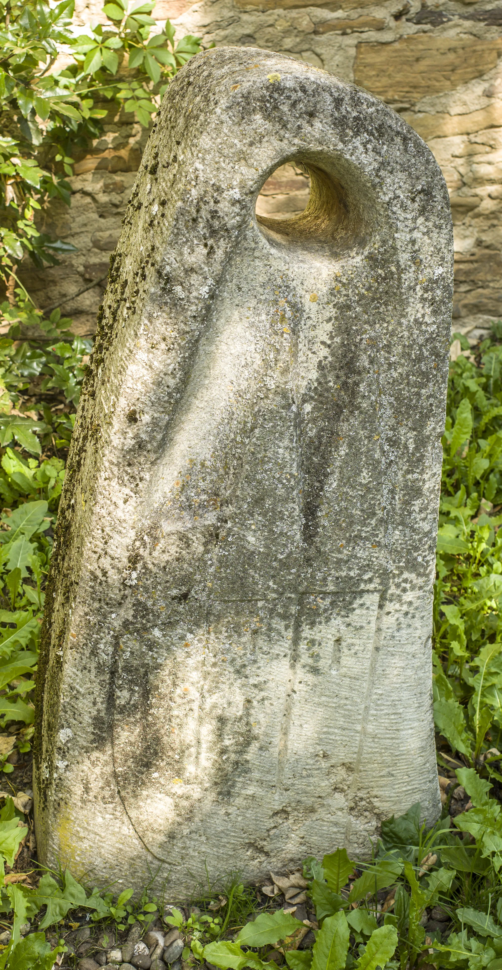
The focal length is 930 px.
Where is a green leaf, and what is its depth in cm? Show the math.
Pixel: (268, 929)
Endpoints: (210, 960), (299, 920)
Apparent size = √((299 − 210)² + (960 − 920)²) = 98 px
Real size ≈ 12.1 cm
Depth = focal length × real size ÷ apparent size = 930 × 12.1 ÷ 98 = 114.8 cm
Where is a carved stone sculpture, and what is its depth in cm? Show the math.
Pixel: (251, 497)
Endpoints: (187, 886), (304, 66)
Apparent size = √((304 − 187)² + (886 − 66)²) = 828 px
Real size ≈ 95.1 cm
Depth = focal length × real size ÷ apparent size = 930 × 95.1 ÷ 828 = 106.8 cm
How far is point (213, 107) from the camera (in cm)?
92.6
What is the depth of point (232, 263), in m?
0.984
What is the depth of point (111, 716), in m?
1.108
